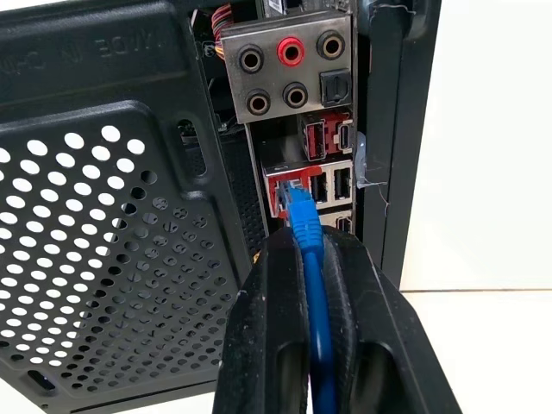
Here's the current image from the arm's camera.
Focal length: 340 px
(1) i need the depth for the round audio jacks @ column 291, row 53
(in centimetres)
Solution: Roughly 10.1 centimetres.
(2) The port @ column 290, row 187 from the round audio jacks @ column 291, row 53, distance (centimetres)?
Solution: Roughly 4.4 centimetres.
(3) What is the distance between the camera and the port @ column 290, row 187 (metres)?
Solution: Roughly 0.122 metres.
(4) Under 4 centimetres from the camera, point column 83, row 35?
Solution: Nope.
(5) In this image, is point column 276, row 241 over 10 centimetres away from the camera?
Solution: Nope.
